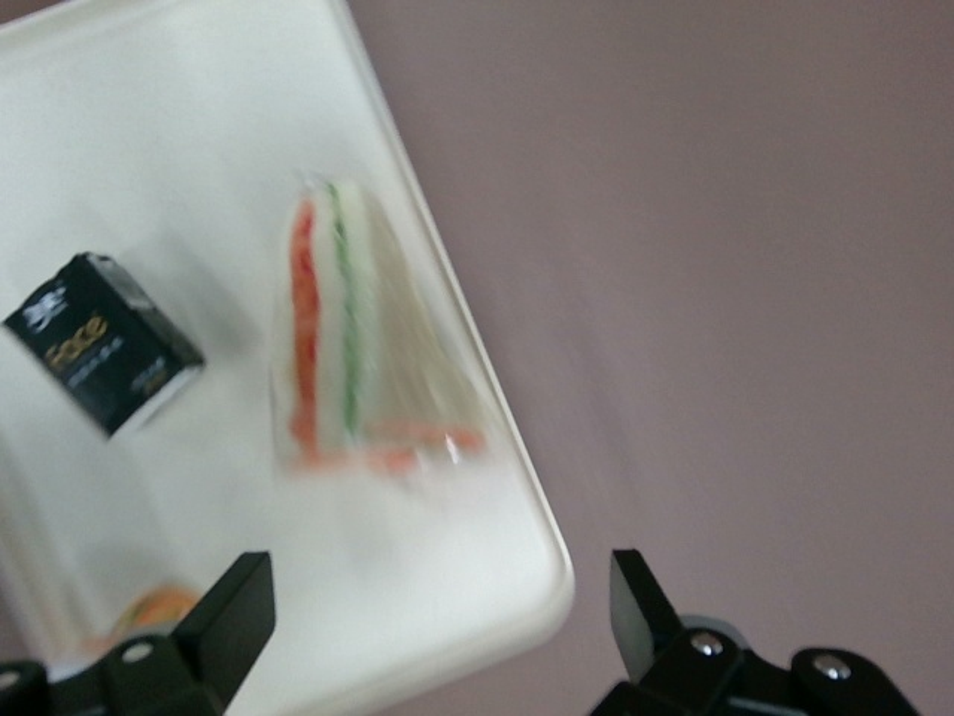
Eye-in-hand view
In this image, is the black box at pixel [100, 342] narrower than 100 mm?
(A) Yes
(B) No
A
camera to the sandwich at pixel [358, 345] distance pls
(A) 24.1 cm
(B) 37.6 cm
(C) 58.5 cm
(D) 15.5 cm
A
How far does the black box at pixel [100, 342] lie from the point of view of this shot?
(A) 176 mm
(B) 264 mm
B
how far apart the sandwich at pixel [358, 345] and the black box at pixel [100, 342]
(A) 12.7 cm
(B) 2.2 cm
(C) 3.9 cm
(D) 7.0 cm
A
